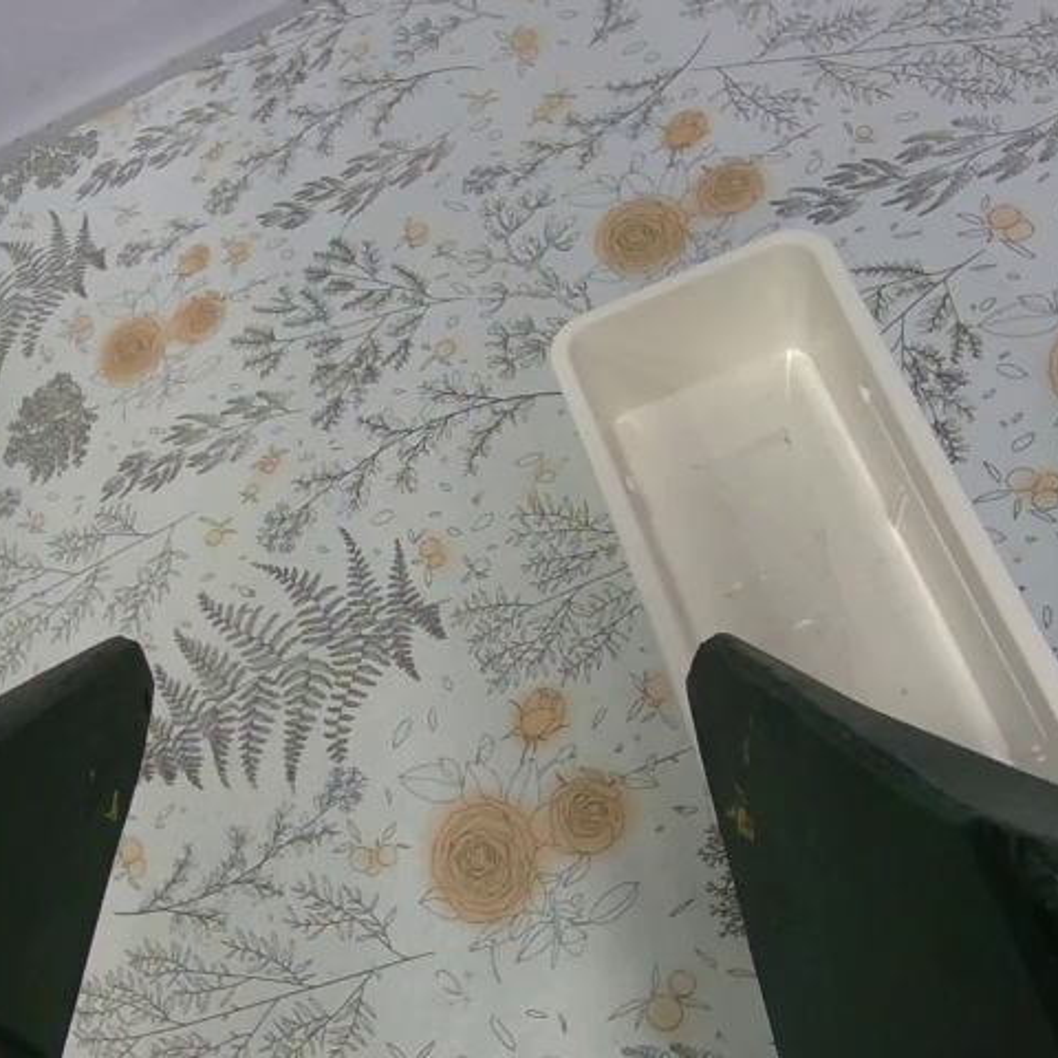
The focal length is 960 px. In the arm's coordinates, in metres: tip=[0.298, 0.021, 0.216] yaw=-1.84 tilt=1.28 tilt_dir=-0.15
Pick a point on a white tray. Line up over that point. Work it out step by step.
White tray: at (807, 545)
Going straight down, the gripper lands at: (642, 800)
Error right in the picture ≈ 0.066 m
Error up in the picture ≈ 0.085 m
Picture right, in the arm's axes = (cos(yaw), sin(yaw)) = (cos(-1.84), sin(-1.84)) = (-0.266, -0.964)
Picture up, in the arm's axes = (-sin(yaw), cos(yaw)) = (0.964, -0.266)
Move = error right × picture right + error up × picture up = 0.066 × (-0.266, -0.964) + 0.085 × (0.964, -0.266) = (0.064, -0.086) m
Goal = tip + move = (0.298, 0.021) + (0.064, -0.086) = (0.362, -0.065) m
Distance to move = √(0.064² + (-0.086)²) = 0.107 m
Lined up already (within 0.02 m)? 0.107 ≥ 0.02, so no
